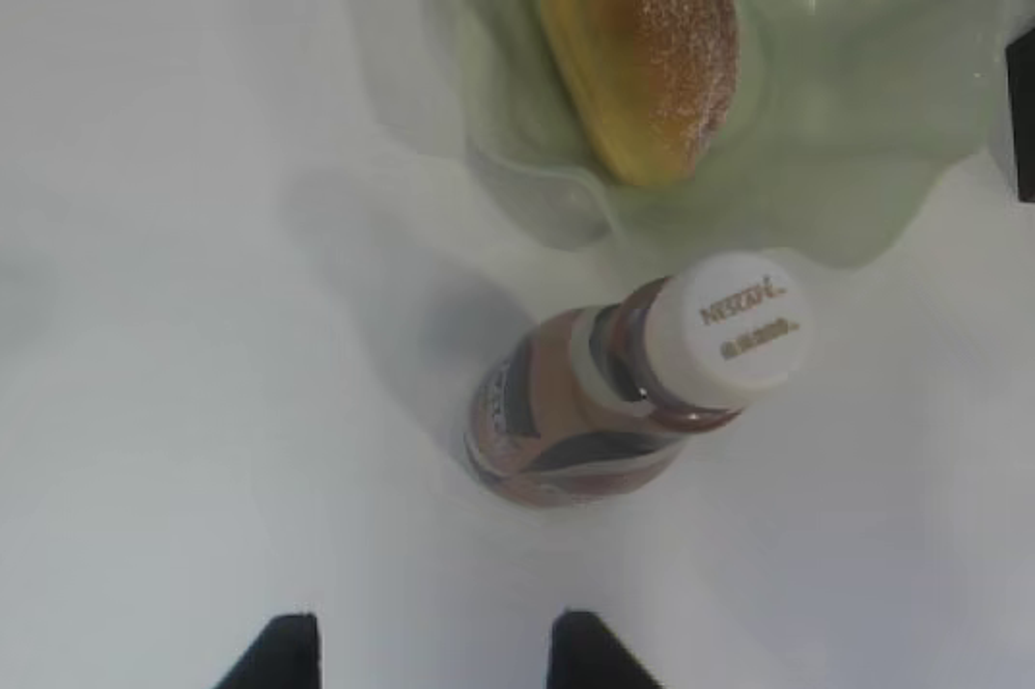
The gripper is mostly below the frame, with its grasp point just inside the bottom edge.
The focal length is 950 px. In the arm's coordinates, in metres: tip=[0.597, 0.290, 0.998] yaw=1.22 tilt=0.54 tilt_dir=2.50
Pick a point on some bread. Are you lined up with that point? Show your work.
Bread: at (651, 66)
Spot straight below the gripper: (319, 613)
Gap right in the picture: about 0.104 m
Gap up in the picture: about 0.185 m
Picture right, in the arm's axes = (cos(yaw), sin(yaw)) = (cos(1.22), sin(1.22)) = (0.344, 0.939)
Picture up, in the arm's axes = (-sin(yaw), cos(yaw)) = (-0.939, 0.344)
Move = gap right * picture right + gap up * picture up = 0.104 * (0.344, 0.939) + 0.185 * (-0.939, 0.344) = (-0.138, 0.161) m
Goal = tip + move = (0.597, 0.290) + (-0.138, 0.161) = (0.459, 0.451) m
Distance to move = sqrt((-0.138)^2 + 0.161^2) = 0.212 m
Lined up (within 0.02 m)? 0.212 >= 0.02, so no
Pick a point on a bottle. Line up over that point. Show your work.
Bottle: at (607, 386)
Spot straight below the gripper: (319, 613)
Gap right in the picture: about 0.061 m
Gap up in the picture: about 0.061 m
Picture right, in the arm's axes = (cos(yaw), sin(yaw)) = (cos(1.22), sin(1.22)) = (0.344, 0.939)
Picture up, in the arm's axes = (-sin(yaw), cos(yaw)) = (-0.939, 0.344)
Move = gap right * picture right + gap up * picture up = 0.061 * (0.344, 0.939) + 0.061 * (-0.939, 0.344) = (-0.036, 0.078) m
Goal = tip + move = (0.597, 0.290) + (-0.036, 0.078) = (0.561, 0.368) m
Distance to move = sqrt((-0.036)^2 + 0.078^2) = 0.086 m
Lined up already (within 0.02 m)? 0.086 >= 0.02, so no
